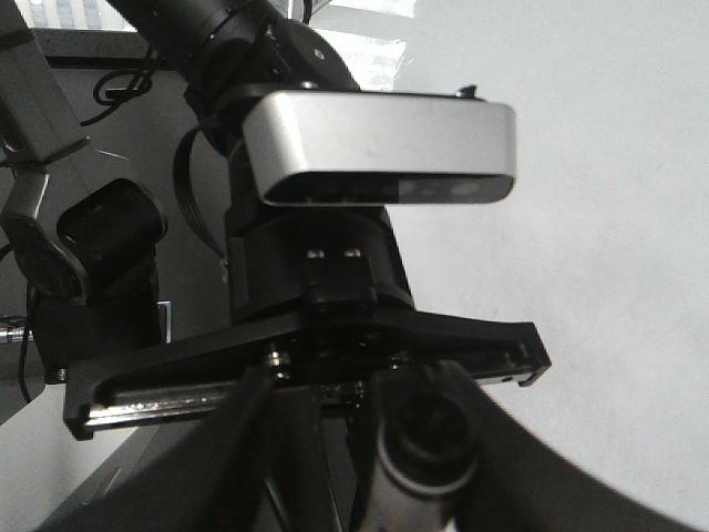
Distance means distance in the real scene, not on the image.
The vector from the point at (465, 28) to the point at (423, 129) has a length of forty-seven centimetres.
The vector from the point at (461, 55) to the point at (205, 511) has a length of fifty-three centimetres.
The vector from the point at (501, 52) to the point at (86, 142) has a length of thirty-six centimetres.
